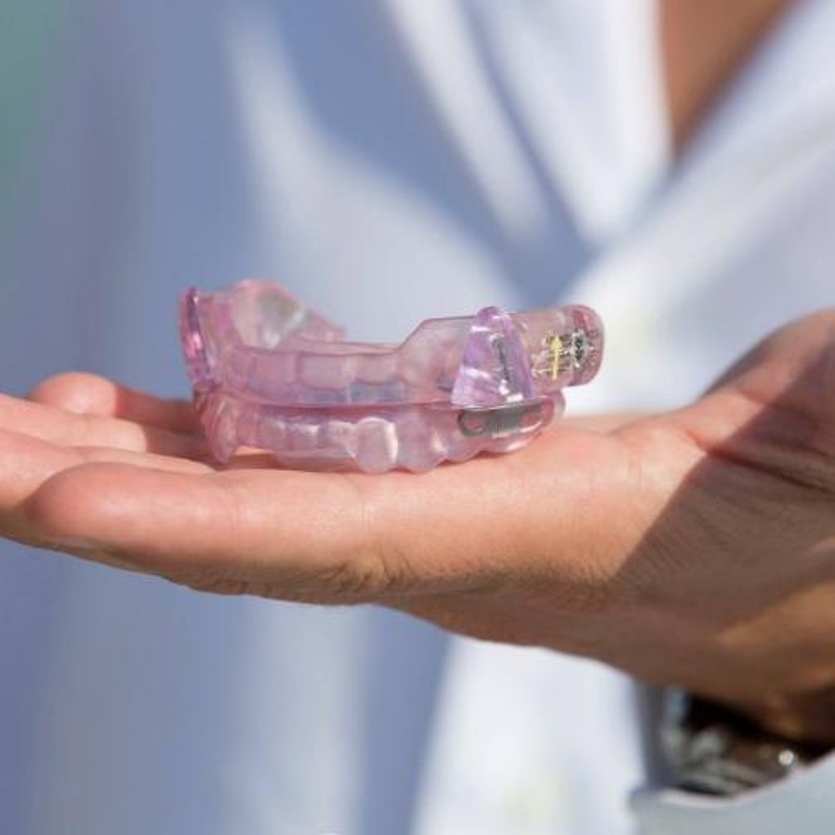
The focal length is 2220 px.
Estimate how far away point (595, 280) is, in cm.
39.5
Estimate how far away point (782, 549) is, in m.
0.327
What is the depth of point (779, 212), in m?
0.398
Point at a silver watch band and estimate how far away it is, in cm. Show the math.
Position in the image: (723, 748)
Edges: (661, 728), (801, 767)
Size in the image = √((801 − 661)² + (767 − 728)²) = 145 px
Actual size ≈ 2.4 cm
Distance from the camera = focal length × actual size / size in the image = 2220 × 2.4 / 145 = 36.7 cm
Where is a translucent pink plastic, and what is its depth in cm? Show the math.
Position in the image: (376, 385)
Edges: (191, 378), (585, 381)
Size in the image = √((585 − 191)² + (381 − 378)²) = 394 px
Actual size ≈ 5.8 cm
Distance from the camera = focal length × actual size / size in the image = 2220 × 5.8 / 394 = 32.7 cm
